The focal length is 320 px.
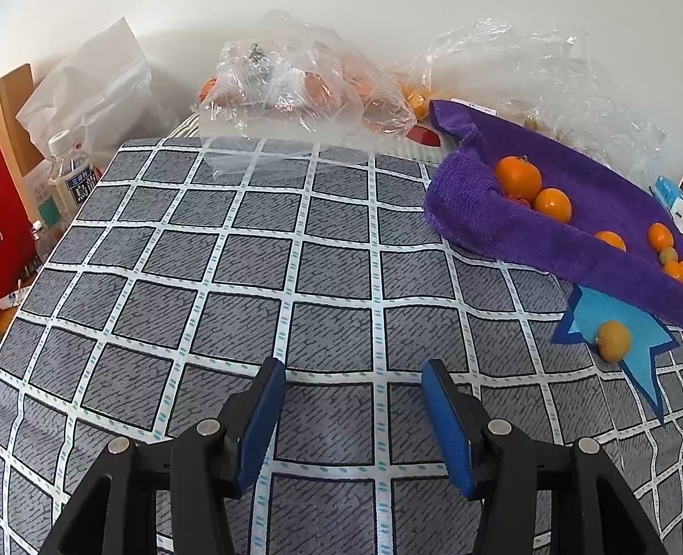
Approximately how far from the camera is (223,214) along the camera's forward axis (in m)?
0.181

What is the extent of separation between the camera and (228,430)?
73 millimetres

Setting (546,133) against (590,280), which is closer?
(590,280)

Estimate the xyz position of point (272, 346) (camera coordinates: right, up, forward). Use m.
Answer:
(-0.029, -0.029, 0.129)

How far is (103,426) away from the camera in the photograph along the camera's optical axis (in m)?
0.089

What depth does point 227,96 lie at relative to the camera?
22.2 cm

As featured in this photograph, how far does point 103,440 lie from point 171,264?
96 mm

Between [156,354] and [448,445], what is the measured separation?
0.386ft

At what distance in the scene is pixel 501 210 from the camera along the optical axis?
164mm

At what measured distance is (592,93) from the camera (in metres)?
0.302

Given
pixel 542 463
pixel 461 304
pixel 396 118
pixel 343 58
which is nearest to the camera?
pixel 542 463

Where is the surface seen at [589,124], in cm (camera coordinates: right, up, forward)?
(35.8, 22.7, 31.8)

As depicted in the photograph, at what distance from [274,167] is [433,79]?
0.254 metres

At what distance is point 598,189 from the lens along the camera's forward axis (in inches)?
11.31

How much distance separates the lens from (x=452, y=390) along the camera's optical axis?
92mm

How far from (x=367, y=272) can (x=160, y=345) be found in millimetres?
106

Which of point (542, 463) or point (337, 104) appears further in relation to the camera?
point (337, 104)

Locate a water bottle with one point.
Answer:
(67, 174)
